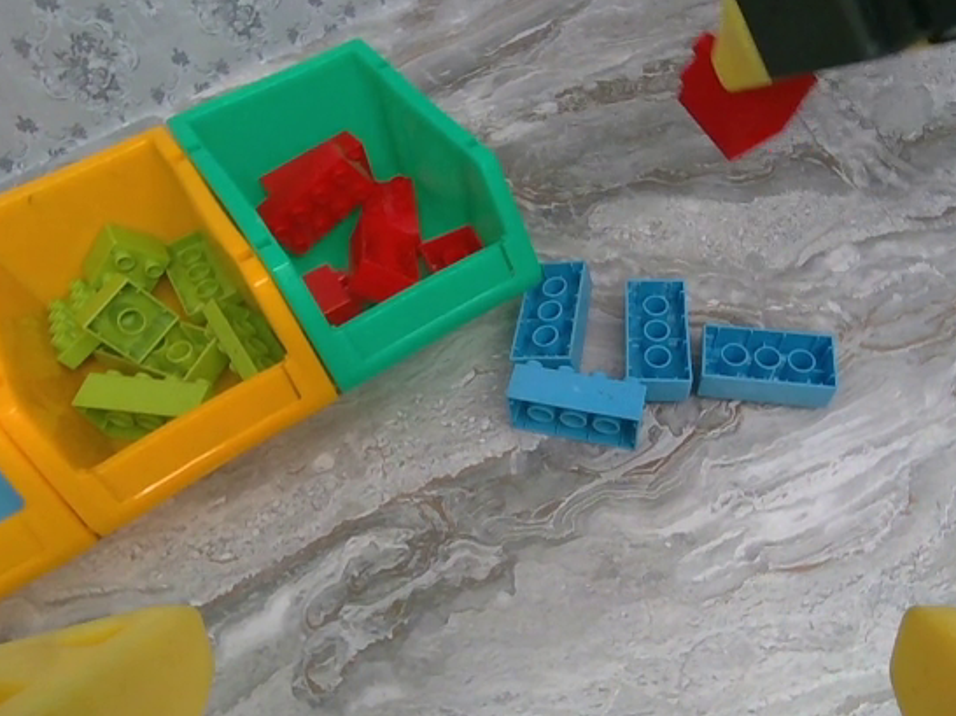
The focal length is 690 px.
1. Tell me which way, left or right, the TCP should go for the green plastic bin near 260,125.
The green plastic bin? left.
2. how much distance between gripper fingers and the blue lego near 594,408
The fingertips are 22.4 centimetres from the blue lego near 594,408.
3. Project the fingertip-to-green plastic bin vector onto the approach axis: how long is it?
The green plastic bin: 34.5 centimetres.
